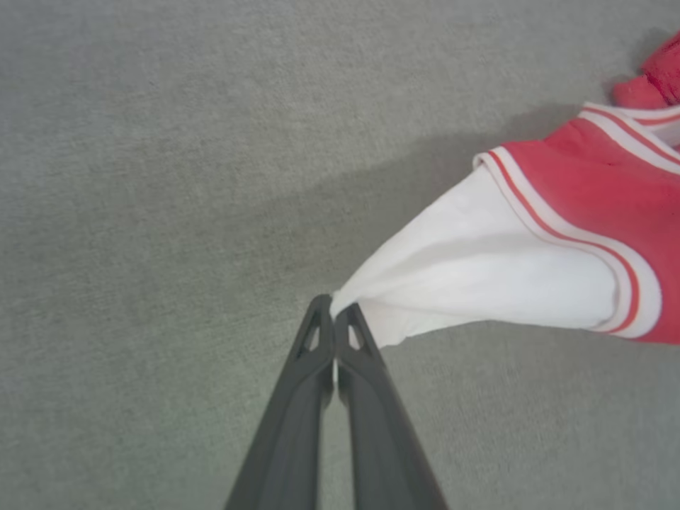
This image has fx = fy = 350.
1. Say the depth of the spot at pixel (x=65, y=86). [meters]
The spot at pixel (x=65, y=86) sits about 0.170 meters away.
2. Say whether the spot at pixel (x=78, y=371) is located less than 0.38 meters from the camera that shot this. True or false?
true
